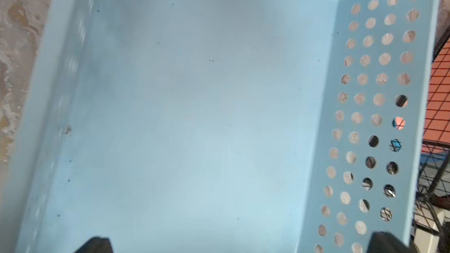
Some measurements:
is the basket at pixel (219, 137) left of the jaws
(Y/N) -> Y
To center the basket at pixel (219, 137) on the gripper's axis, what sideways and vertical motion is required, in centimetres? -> 1.5 cm to the left / 2.9 cm down
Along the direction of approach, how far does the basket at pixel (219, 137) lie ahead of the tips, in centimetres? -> around 9.8 cm
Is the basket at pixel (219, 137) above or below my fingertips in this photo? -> above
